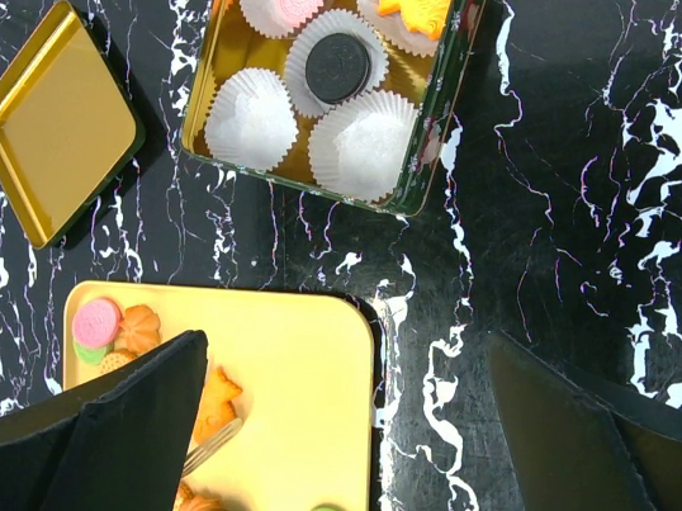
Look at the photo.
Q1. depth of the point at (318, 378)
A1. 358 mm

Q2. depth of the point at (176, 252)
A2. 422 mm

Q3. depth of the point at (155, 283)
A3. 432 mm

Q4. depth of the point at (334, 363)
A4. 353 mm

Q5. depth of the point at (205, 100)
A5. 366 mm

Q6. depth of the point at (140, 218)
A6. 441 mm

